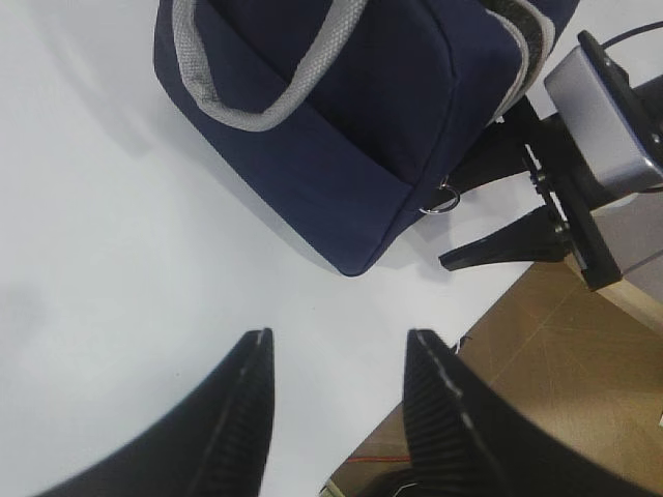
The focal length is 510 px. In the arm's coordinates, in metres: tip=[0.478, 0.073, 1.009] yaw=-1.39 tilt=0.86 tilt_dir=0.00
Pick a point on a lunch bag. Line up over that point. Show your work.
Lunch bag: at (343, 113)
Where the gripper would land: (264, 451)
Offset right in the picture: about 0.019 m
Offset up in the picture: about 0.150 m
Picture right, in the arm's axes = (cos(yaw), sin(yaw)) = (cos(-1.39), sin(-1.39)) = (0.180, -0.984)
Picture up, in the arm's axes = (-sin(yaw), cos(yaw)) = (0.984, 0.180)
Move = offset right * picture right + offset up * picture up = 0.019 * (0.180, -0.984) + 0.150 * (0.984, 0.180) = (0.151, 0.008) m
Target = tip + move = (0.478, 0.073) + (0.151, 0.008) = (0.629, 0.081) m
Length of the move = sqrt(0.151^2 + 0.008^2) = 0.151 m
Lined up to begin with (within 0.02 m)? 0.151 >= 0.02, so no
